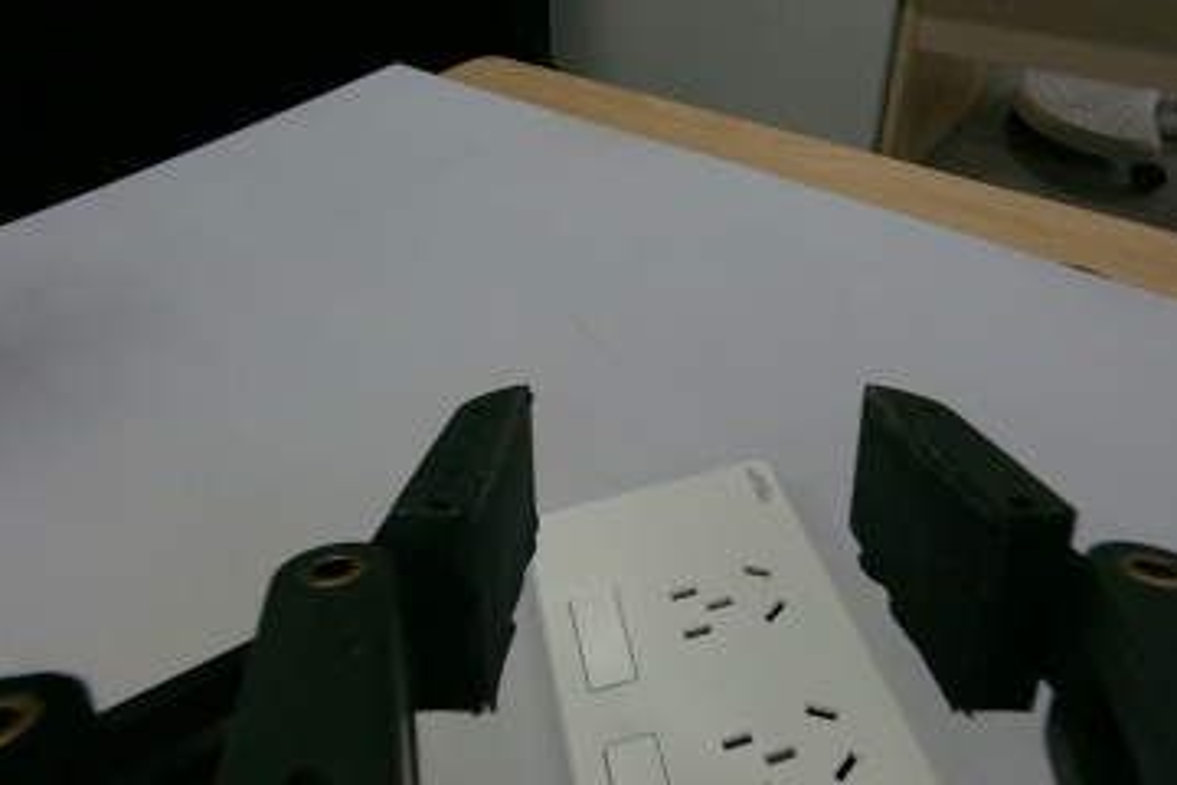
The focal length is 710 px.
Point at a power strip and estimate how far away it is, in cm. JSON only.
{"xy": [717, 678], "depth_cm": 19.1}
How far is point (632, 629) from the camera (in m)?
0.20
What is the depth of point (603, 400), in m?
0.30
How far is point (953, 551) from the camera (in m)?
0.08
